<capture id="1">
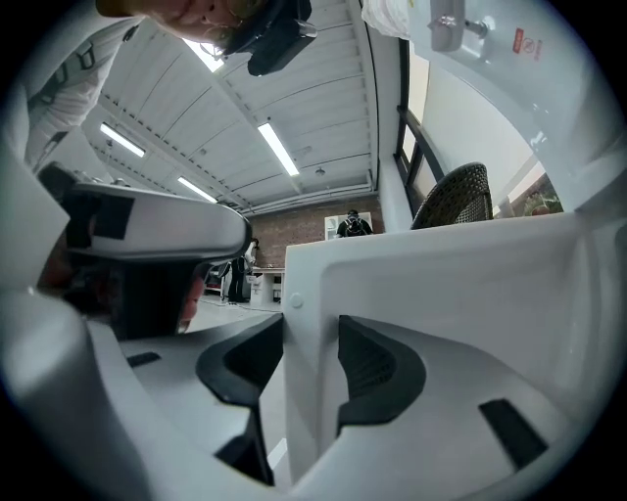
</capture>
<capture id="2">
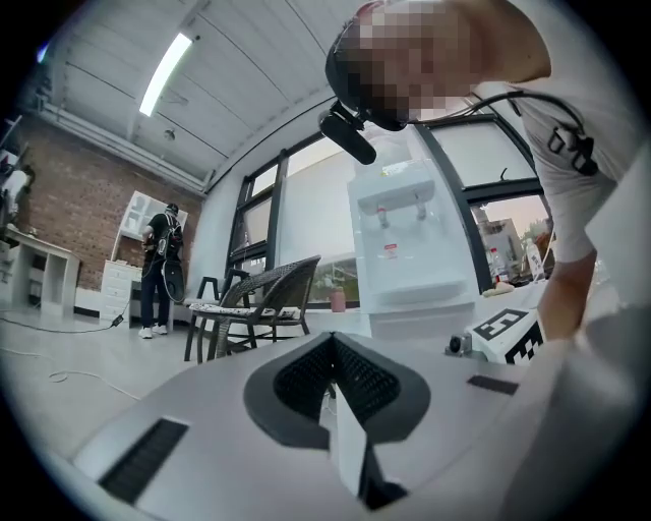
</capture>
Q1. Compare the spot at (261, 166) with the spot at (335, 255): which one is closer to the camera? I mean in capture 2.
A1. The spot at (335, 255), by the look of it.

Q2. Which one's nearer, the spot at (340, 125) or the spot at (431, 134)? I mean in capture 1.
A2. The nearer one is the spot at (431, 134).

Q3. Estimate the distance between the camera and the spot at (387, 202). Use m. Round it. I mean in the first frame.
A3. 2.3 m.

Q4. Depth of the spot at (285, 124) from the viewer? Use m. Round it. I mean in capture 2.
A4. The spot at (285, 124) sits about 1.6 m away.

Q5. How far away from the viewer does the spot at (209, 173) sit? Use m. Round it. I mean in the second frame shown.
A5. Its depth is about 2.2 m.

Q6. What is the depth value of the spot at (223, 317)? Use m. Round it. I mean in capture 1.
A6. 1.3 m.

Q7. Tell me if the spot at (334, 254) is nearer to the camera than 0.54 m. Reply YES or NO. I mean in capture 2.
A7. NO.

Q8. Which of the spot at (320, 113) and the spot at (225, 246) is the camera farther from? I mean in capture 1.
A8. The farther one is the spot at (320, 113).

